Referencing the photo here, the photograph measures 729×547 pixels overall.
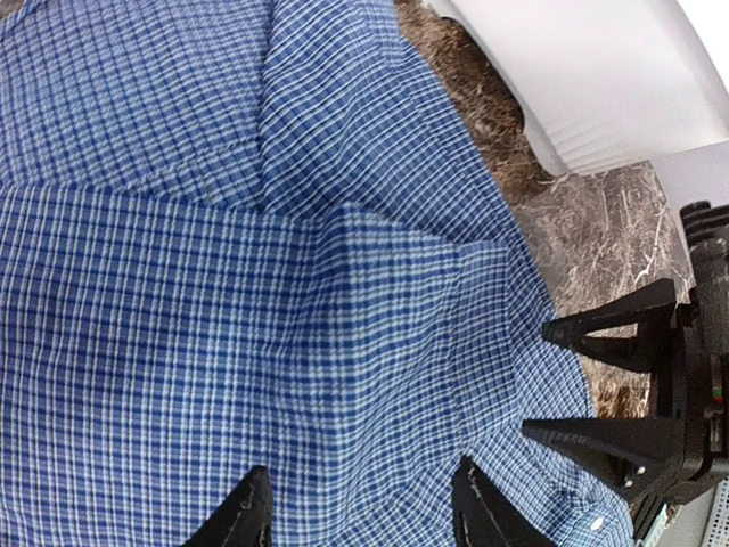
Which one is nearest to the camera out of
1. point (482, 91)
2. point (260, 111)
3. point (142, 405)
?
point (142, 405)

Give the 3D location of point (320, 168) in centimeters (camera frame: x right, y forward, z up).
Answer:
(-1.7, 19.0, 5.3)

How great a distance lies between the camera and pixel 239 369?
167 mm

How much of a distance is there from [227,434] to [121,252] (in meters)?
0.094

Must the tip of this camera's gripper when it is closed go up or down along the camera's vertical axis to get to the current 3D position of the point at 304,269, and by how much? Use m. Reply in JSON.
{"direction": "up", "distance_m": 0.056}

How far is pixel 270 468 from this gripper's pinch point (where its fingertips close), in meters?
0.080

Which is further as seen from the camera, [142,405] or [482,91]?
[482,91]

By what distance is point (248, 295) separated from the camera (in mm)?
171

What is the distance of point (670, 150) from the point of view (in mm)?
193

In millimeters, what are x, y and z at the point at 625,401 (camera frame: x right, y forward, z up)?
(264, 303, -123)

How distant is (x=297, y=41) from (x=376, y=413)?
195mm

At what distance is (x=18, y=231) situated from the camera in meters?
0.129

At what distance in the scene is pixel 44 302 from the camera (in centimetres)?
13.3

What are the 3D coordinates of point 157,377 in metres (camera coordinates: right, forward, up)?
(-0.086, 0.152, -0.045)

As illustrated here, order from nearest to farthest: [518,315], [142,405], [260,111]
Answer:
[142,405] < [260,111] < [518,315]

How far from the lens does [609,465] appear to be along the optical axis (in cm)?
14.9

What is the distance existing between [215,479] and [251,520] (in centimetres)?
9.9

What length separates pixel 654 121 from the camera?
0.603 ft

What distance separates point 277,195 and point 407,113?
3.87 inches

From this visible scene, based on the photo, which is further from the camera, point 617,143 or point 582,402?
point 582,402

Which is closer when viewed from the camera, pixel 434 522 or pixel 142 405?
pixel 142 405

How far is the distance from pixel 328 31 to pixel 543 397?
0.270 meters

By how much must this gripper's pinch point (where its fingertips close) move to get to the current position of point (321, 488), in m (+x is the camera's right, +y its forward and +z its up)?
(-0.016, 0.054, -0.035)

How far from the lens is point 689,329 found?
0.136 meters

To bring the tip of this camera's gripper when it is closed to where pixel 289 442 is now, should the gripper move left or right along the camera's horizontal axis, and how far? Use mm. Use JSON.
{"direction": "left", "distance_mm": 30}

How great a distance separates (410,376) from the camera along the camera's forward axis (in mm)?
182

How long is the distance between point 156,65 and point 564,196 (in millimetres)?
312
